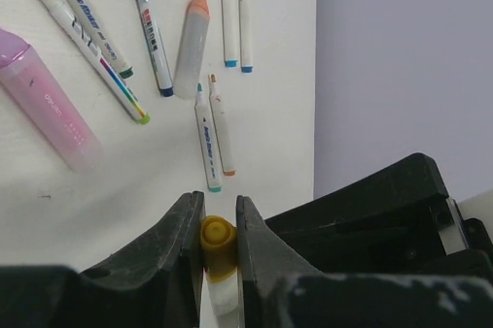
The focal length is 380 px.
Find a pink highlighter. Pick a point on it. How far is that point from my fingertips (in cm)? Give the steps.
Where the fingertips would meet: at (221, 201), depth ~ 15.0 cm
Pink highlighter: at (16, 63), depth ~ 18.4 cm
Forward = object depth - fingertip depth = 18.4 - 15.0 = 3.4 cm
Right of the fingertips ~ -10.1 cm
Down from the fingertips ~ -6.3 cm
Straight-line distance = sqrt(forward**2 + right**2 + down**2) = sqrt(3.4**2 + (-10.1)**2 + (-6.3)**2) = 12.4 cm
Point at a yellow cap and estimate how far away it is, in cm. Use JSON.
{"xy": [219, 234], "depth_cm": 12.4}
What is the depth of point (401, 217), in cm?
16.5
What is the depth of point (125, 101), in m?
0.26
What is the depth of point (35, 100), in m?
0.20
